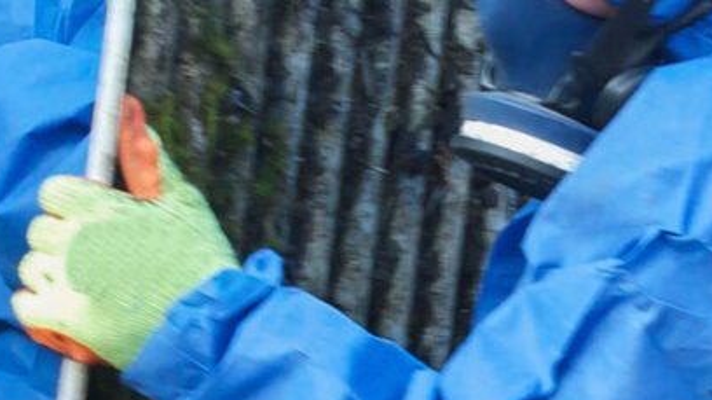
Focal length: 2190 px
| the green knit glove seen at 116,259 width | 11.3 cm. |
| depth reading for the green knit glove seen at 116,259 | 109.7 cm. |
